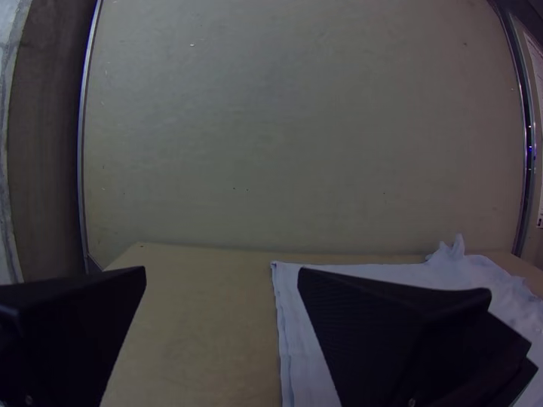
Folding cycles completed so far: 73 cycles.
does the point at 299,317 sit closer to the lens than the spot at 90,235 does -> yes
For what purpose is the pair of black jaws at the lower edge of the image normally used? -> They are normally used to grasp and hold objects.
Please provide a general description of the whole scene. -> The scene shows a light brown tabletop in front of a large, plain upright panel with metallic edging along its sides. A pale piece of fabric lies on the right side of the table, bunched up toward the far right. Two dark gripper fingers extend into the view from the bottom of the image.
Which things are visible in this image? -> The image shows a table, a pale piece of fabric, a large upright panel with metallic edging, and two black gripper fingers.
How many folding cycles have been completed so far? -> A total of 73 folding cycles have been completed so far.
